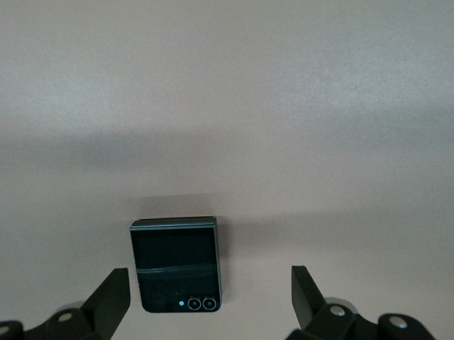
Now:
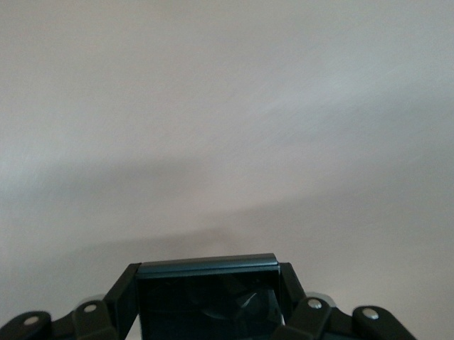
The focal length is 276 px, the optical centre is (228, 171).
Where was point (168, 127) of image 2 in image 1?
[258, 44]
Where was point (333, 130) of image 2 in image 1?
[443, 73]
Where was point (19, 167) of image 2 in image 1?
[104, 66]
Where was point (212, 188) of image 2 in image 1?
[293, 118]
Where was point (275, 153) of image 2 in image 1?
[369, 91]
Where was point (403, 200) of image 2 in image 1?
out of view
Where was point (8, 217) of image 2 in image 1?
[88, 116]
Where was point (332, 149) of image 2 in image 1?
[437, 94]
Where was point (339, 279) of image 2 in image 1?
[410, 242]
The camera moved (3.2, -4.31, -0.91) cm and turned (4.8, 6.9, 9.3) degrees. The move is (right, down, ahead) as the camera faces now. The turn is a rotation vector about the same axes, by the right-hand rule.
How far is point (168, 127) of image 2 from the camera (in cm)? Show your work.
In image 1: (258, 44)
Lens distortion: small
Corrected for the turn = (258, 44) rotated by (-4.8, -6.9, -9.3) degrees = (206, 71)
Parallax in y = 71 − 127 = -56 px
Pixels from centre = 71 − 171 = -100 px
Depth = (focal length × move down − pixels from centre × move ahead) / parallax = (276 × (-4.31) − (-100) × (-0.91)) / (-56) = (-1189.56 − 91) / (-56) = -1280.56 / (-56) = 22.9 cm
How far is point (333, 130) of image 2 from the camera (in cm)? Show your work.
In image 1: (443, 73)
Lens distortion: small
Corrected for the turn = (443, 73) rotated by (-4.8, -6.9, -9.3) degrees = (375, 77)
Parallax in y = 77 − 130 = -53 px
Pixels from centre = 77 − 171 = -94 px
Depth = (focal length × move down − pixels from centre × move ahead) / parallax = (276 × (-4.31) − (-94) × (-0.91)) / (-53) = (-1189.56 − 85.54) / (-53) = -1275.1 / (-53) = 24.1 cm
